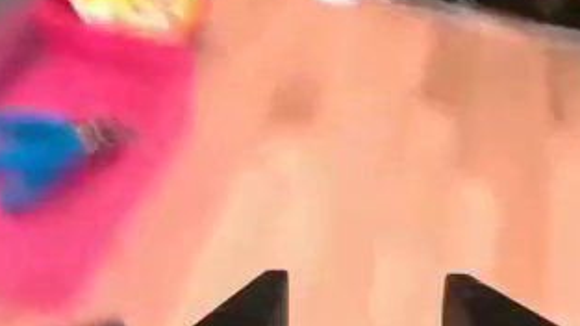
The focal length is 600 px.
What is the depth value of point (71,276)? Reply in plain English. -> Relative to the camera, point (71,276) sits at a depth of 45.7 cm.
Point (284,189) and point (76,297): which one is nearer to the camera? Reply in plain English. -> Looking at point (284,189) and point (76,297), what sits nearer the lens is point (76,297).
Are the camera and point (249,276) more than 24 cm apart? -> Yes.
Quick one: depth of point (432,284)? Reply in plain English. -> In camera coordinates, point (432,284) has a depth of 48.8 cm.
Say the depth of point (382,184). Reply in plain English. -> The distance from the camera to point (382,184) is 55.8 cm.
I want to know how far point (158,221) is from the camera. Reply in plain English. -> The depth at point (158,221) is 50.2 cm.
